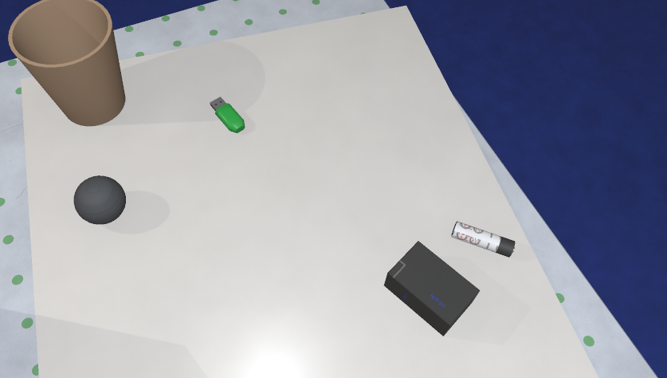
(1) how far is it the point at x=41, y=30 to the battery near x=483, y=239
Solution: Around 41.3 centimeters
(2) So how far away from us is the cup near x=66, y=41 in this picture?
Solution: Around 54.0 centimeters
(3) Find the depth of the plug near x=228, y=115.
Solution: Around 55.5 centimeters
